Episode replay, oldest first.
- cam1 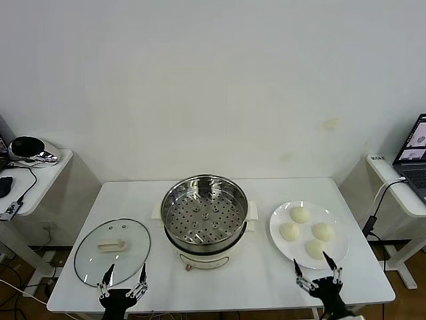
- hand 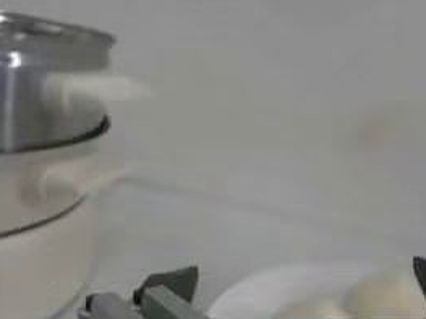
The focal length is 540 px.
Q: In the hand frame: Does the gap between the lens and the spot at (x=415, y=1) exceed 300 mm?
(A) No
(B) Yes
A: B
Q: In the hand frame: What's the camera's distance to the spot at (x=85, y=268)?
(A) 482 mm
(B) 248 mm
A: A
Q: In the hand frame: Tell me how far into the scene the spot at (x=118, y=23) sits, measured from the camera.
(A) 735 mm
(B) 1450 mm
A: A
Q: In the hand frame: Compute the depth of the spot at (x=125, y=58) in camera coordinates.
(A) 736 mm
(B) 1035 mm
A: A
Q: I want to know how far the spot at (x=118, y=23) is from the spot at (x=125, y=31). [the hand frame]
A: 16 mm.
